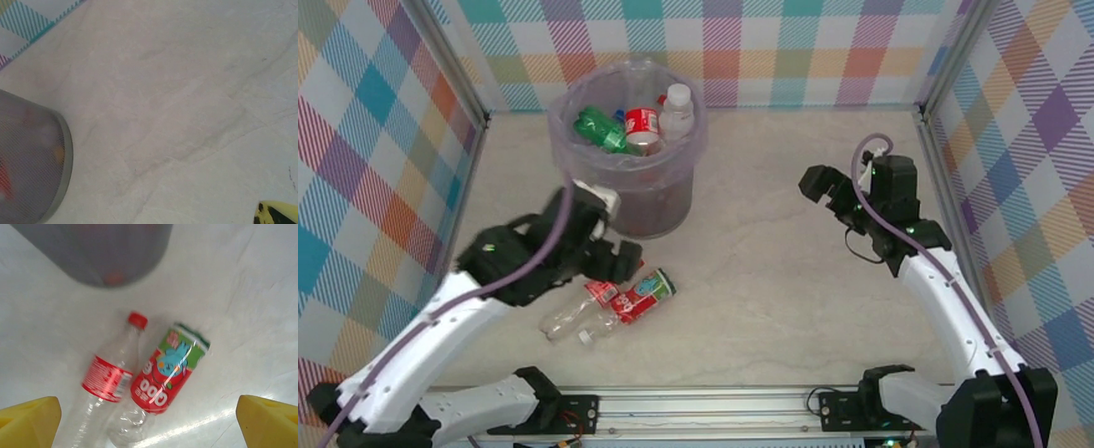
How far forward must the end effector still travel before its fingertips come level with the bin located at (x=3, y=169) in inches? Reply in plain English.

Along the tool axis, the bin located at (x=3, y=169) sits beyond the tool tip by 8.3 in.

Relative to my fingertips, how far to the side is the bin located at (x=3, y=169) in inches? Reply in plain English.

Compared with the fingertips, the bin located at (x=3, y=169) sits off to the side by 5.8 in left.

